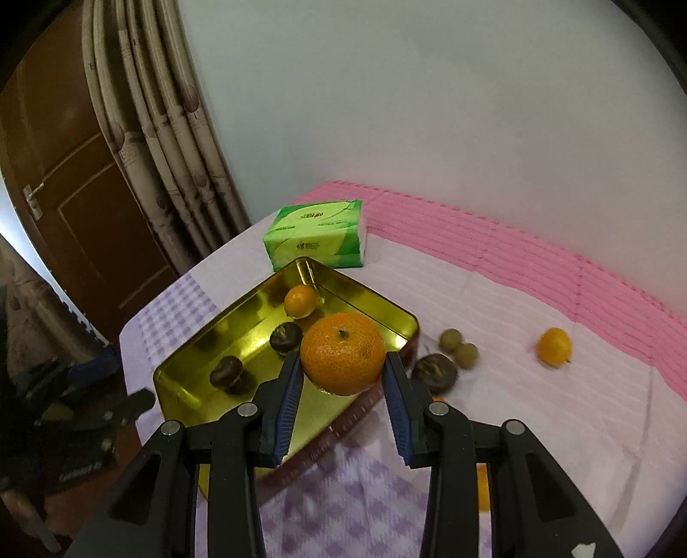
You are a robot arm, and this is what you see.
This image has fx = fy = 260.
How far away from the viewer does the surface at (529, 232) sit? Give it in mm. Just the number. 346
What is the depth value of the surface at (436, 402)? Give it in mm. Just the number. 79
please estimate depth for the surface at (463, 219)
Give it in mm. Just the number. 401
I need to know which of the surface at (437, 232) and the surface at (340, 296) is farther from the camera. surface at (437, 232)
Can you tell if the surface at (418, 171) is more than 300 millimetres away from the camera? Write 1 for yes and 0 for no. 1
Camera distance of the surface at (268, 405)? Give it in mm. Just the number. 80
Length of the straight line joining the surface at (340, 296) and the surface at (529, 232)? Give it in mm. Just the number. 325
